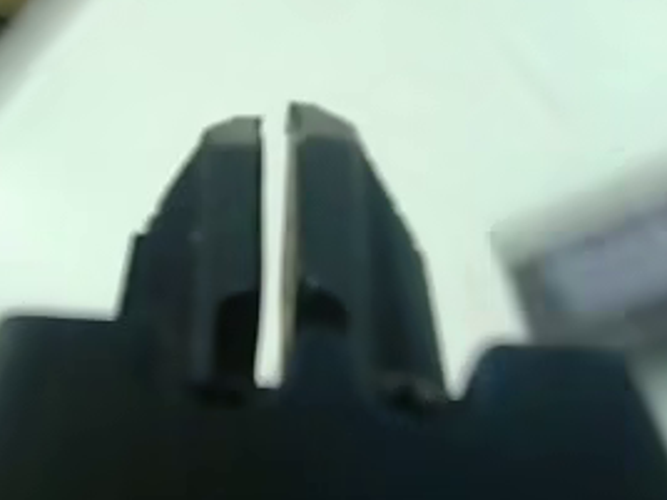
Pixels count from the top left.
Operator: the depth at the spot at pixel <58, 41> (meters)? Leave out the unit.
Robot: 0.654
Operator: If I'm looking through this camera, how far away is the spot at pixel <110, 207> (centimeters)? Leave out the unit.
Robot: 48.8
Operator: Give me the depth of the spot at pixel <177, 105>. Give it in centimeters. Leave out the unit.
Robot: 48.3
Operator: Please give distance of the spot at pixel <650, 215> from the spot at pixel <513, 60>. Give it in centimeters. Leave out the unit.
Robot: 9.8
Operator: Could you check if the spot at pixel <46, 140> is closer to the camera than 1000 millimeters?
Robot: yes
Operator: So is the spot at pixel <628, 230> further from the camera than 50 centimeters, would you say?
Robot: no
